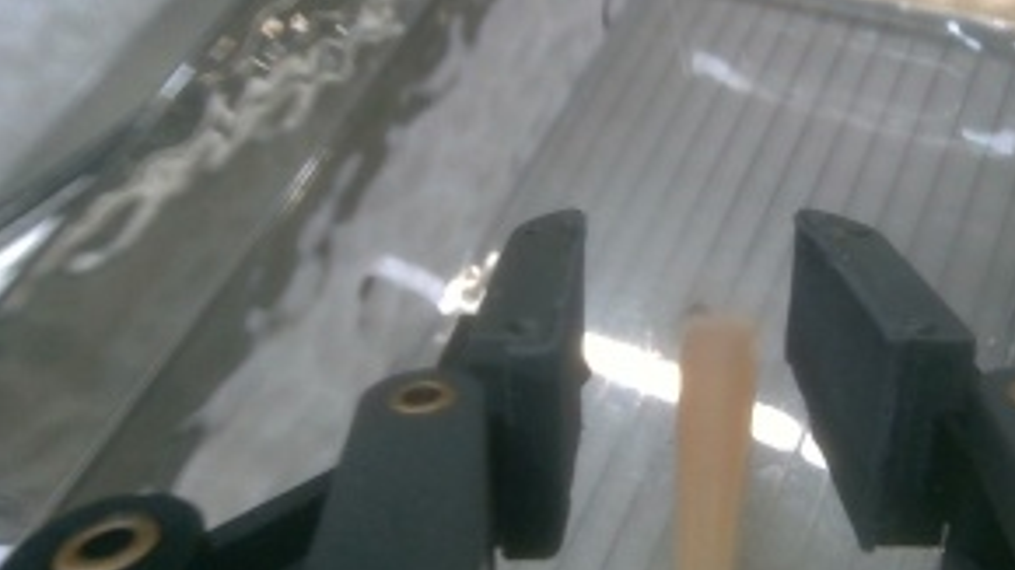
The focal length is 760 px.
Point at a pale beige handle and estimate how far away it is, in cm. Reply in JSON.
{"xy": [719, 354], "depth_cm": 20.6}
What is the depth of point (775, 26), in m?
0.26
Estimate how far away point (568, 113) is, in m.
0.26
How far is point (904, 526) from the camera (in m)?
0.08
